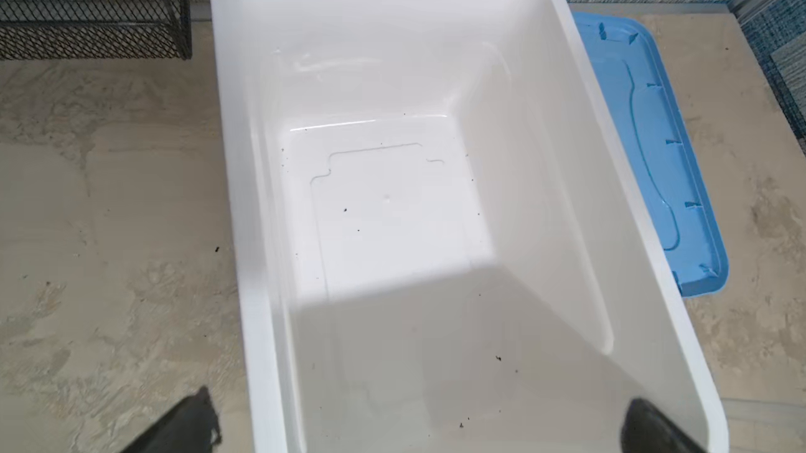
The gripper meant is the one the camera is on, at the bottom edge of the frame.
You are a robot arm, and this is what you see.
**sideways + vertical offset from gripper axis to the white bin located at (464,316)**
1.8 inches to the right, 7.3 inches down

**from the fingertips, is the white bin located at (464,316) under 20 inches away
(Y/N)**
Y

